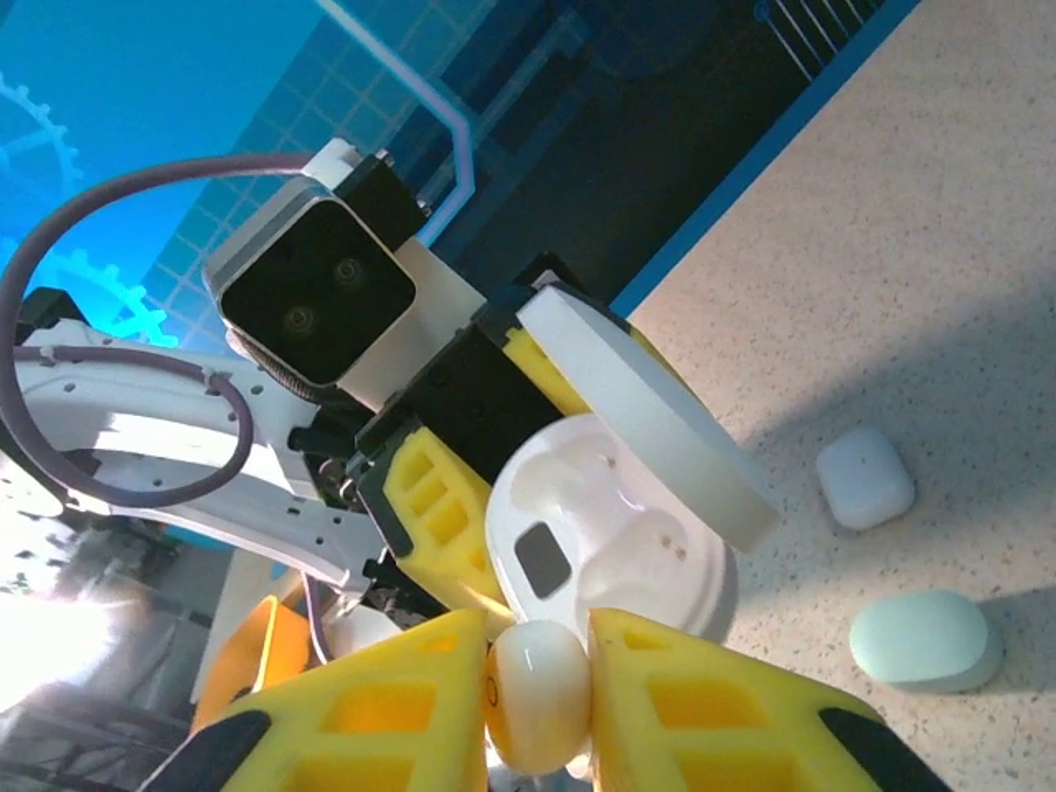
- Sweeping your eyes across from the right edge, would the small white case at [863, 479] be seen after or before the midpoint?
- before
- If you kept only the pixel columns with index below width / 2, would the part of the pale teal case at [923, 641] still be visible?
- no
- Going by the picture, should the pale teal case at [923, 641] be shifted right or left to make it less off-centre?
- left
